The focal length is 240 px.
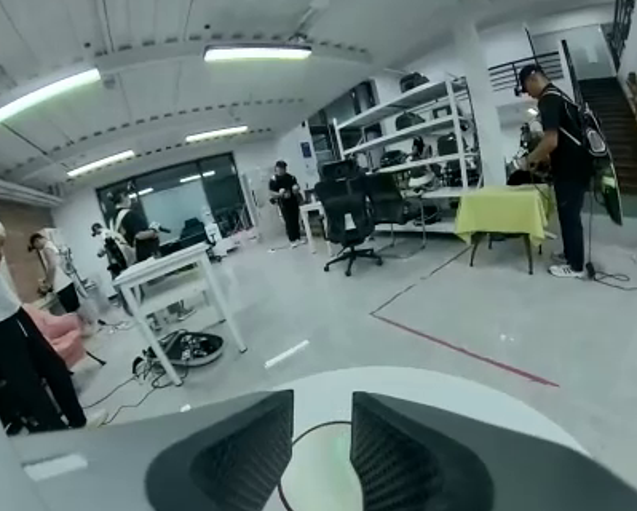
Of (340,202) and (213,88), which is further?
(213,88)

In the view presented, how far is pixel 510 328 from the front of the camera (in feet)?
3.655

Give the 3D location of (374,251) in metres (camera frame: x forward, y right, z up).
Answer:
(3.003, 0.704, 0.056)

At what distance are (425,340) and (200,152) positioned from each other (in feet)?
20.816

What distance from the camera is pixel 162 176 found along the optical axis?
5.398 metres

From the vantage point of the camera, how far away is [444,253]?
94.87 inches

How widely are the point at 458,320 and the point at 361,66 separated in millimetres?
4042

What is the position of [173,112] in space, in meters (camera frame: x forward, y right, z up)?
(3.524, -2.463, 2.470)

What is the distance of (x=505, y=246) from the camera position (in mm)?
2165

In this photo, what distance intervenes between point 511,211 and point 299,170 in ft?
18.342

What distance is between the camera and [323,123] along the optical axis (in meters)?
6.177

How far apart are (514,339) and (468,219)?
111.7 cm

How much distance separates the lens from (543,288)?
1325 mm

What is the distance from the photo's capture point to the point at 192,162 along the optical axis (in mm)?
5617

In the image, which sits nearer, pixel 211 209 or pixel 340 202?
pixel 340 202

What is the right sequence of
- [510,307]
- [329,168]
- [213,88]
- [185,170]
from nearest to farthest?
[510,307]
[329,168]
[213,88]
[185,170]

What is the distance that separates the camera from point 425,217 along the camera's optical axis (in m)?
2.889

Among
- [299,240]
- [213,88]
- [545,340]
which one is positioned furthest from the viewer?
[299,240]

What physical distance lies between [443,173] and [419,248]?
59.95 inches

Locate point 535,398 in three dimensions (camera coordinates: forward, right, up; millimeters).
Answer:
(681, 899, -572)

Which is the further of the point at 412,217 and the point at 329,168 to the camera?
the point at 412,217

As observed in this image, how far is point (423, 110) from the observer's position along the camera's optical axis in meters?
3.231

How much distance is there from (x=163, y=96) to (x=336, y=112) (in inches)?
193.78
